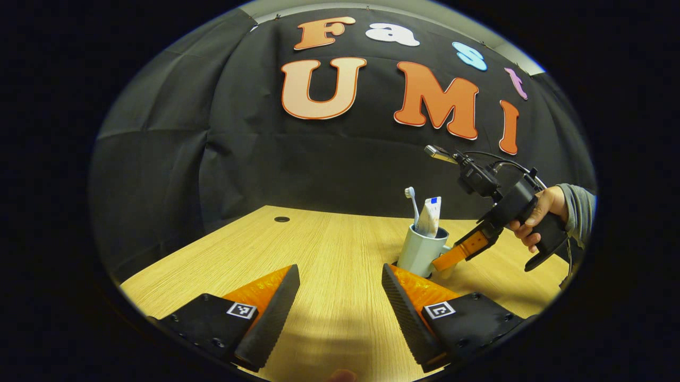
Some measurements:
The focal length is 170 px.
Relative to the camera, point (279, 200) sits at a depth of 25.9 in.
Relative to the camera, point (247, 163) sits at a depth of 23.2 in.
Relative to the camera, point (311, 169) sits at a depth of 24.0 in.
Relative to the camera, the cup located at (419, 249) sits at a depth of 10.6 in.
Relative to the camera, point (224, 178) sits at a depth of 22.1 in.
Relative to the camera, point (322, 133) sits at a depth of 22.1 in.
